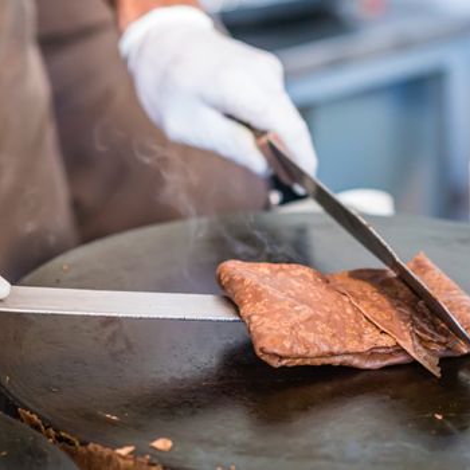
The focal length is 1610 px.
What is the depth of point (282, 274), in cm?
92.0
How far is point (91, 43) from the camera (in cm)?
143.0
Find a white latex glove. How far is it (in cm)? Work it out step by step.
Pixel: (211, 87)
Edges: (128, 27), (316, 164)
Size in pixels = √((316 - 128)² + (164 - 27)²) = 233 px
True size ≈ 16.5 cm
Depth = focal length × true size / size in pixels = 1610 × 16.5 / 233 = 114.0 cm
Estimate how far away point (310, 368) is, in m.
0.868
